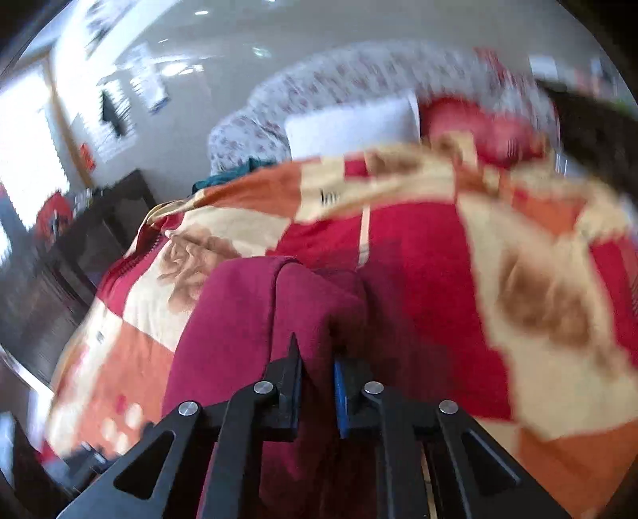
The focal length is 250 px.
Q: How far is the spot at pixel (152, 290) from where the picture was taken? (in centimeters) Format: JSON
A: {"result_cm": 31.6}
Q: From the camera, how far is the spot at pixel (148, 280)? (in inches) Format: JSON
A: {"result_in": 13.6}
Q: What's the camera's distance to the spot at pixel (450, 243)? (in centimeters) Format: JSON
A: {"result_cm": 24.1}
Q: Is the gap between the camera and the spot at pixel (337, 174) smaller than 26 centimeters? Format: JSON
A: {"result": false}
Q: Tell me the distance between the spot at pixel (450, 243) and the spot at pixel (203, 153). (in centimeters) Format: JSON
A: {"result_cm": 137.5}
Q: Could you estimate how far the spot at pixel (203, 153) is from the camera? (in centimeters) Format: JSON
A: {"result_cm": 116.3}
